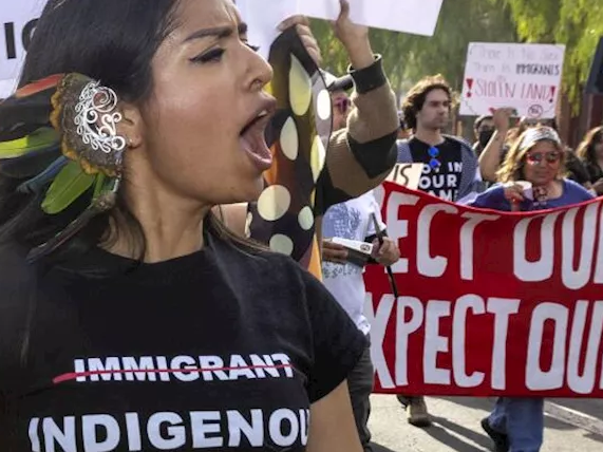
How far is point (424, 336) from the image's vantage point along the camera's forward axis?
7.65m

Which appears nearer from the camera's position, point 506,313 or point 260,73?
point 260,73

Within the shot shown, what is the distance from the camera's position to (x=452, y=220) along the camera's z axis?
25.4 ft

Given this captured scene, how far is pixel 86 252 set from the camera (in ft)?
6.18

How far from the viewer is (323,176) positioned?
388 cm

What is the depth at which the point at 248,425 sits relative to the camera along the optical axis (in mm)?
1804

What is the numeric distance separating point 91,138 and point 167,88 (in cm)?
12

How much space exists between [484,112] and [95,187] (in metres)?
12.0

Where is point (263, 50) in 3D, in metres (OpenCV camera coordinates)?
(-0.08, -0.38, 2.98)

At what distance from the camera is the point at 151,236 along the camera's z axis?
1929 mm

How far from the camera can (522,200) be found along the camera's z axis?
7792 millimetres

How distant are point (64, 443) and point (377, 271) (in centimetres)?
604

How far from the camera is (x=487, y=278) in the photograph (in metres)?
7.75

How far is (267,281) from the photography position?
1.99m

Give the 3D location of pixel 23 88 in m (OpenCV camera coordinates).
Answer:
(-0.39, -0.19, 1.92)

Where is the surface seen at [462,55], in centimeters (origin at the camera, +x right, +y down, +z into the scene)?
(332, -354, 2896)

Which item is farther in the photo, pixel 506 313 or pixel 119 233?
pixel 506 313

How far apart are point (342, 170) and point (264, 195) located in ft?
3.83

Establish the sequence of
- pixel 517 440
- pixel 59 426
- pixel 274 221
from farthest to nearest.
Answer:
1. pixel 517 440
2. pixel 274 221
3. pixel 59 426

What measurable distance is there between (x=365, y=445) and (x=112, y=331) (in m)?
3.31

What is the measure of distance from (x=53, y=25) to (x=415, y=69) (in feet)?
94.0

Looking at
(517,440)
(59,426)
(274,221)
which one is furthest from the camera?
(517,440)

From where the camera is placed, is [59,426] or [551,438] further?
[551,438]
